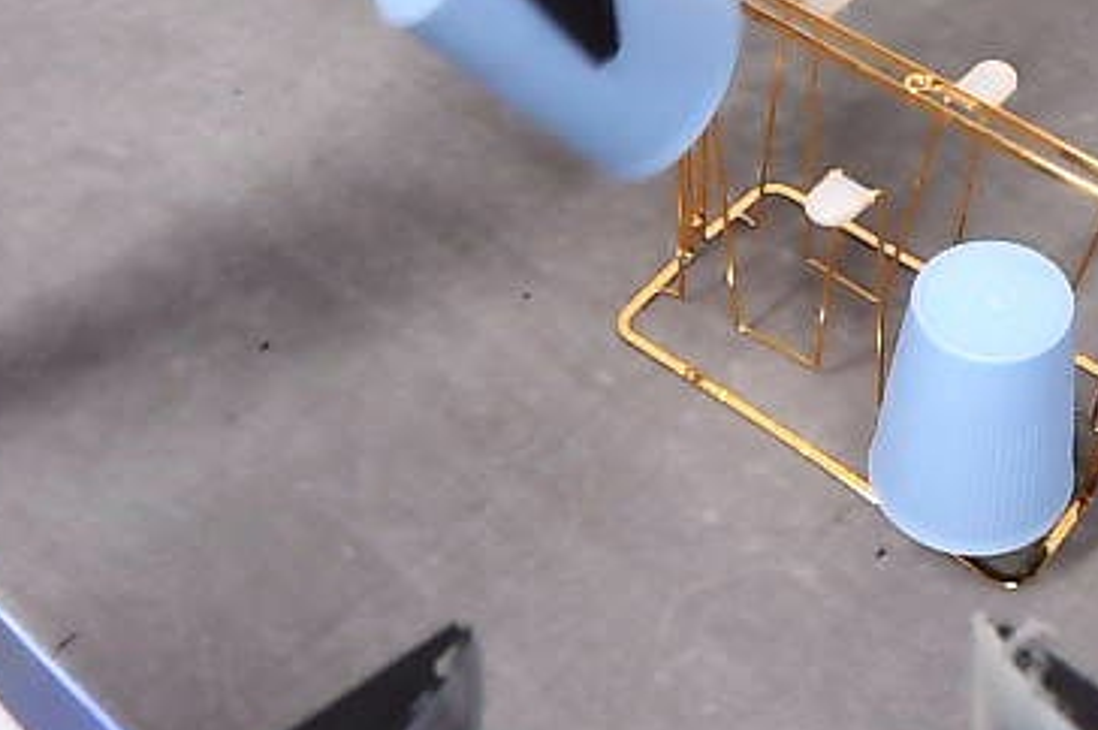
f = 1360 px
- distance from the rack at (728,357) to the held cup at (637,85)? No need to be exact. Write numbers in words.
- Eighteen centimetres.
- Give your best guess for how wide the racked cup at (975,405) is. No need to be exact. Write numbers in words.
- Seven centimetres.
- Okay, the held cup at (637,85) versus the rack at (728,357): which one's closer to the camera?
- The held cup.
